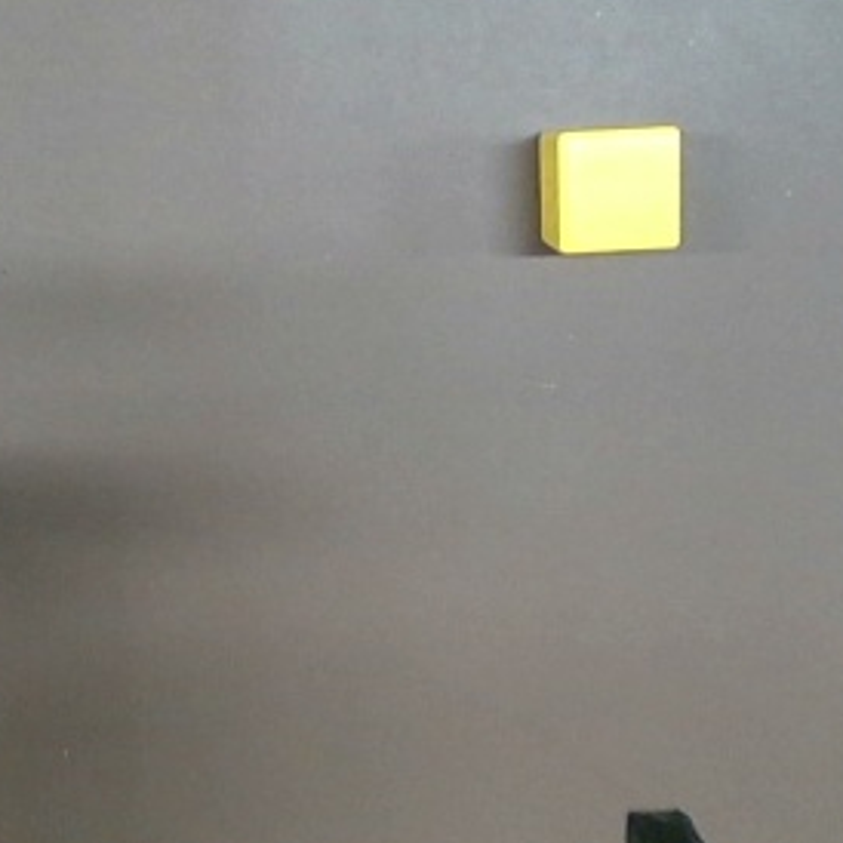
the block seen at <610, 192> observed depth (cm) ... 48.0
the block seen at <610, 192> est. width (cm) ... 5.9
